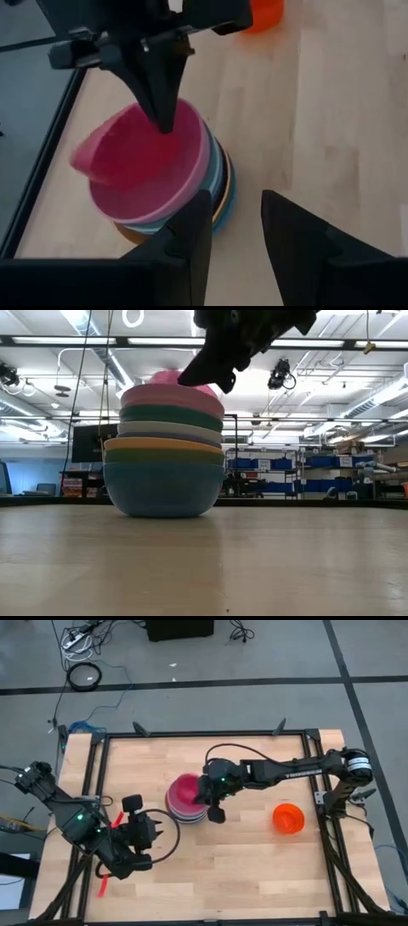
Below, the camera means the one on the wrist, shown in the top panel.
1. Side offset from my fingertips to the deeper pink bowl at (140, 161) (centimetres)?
left by 9.4 cm
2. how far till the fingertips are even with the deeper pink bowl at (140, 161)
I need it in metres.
approx. 0.191 m
